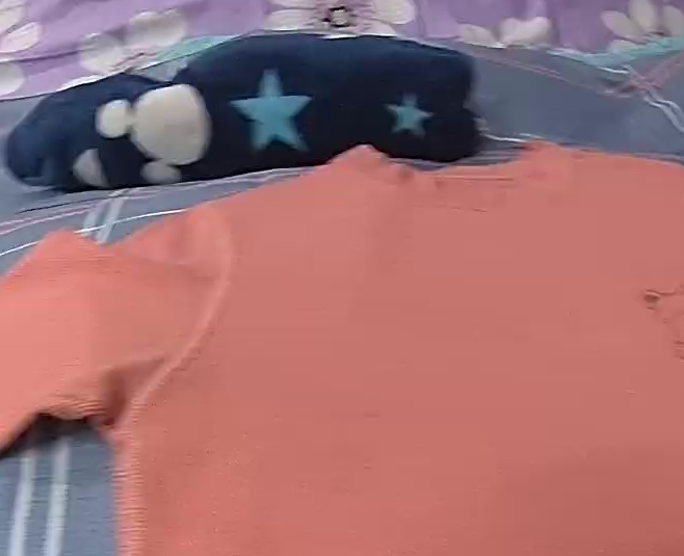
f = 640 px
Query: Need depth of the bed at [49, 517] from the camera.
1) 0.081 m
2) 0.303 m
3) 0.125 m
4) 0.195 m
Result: 4)
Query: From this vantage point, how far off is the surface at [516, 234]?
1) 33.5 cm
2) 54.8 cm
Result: 1)
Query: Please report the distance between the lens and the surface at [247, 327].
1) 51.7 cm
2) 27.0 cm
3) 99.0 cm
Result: 2)
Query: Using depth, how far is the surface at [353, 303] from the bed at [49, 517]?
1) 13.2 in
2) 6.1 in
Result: 2)
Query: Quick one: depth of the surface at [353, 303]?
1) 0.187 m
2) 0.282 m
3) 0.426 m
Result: 2)
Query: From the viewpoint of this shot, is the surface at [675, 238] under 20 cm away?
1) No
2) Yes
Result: 1)
